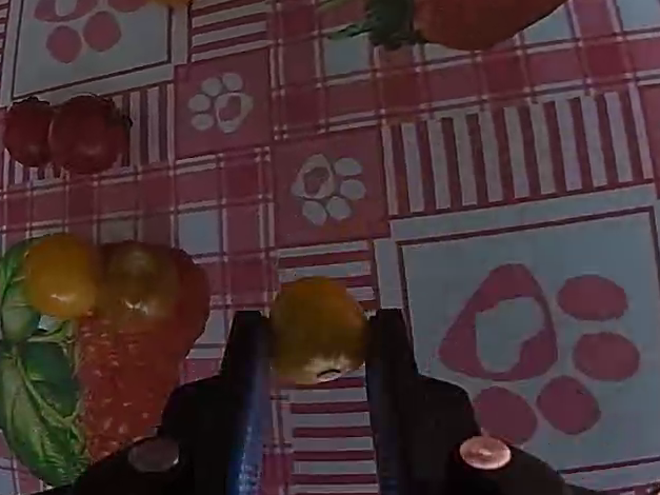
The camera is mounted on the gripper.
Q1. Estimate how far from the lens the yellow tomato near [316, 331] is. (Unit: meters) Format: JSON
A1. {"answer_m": 0.119}

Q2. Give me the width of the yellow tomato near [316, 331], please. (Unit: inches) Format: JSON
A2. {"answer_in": 0.7}

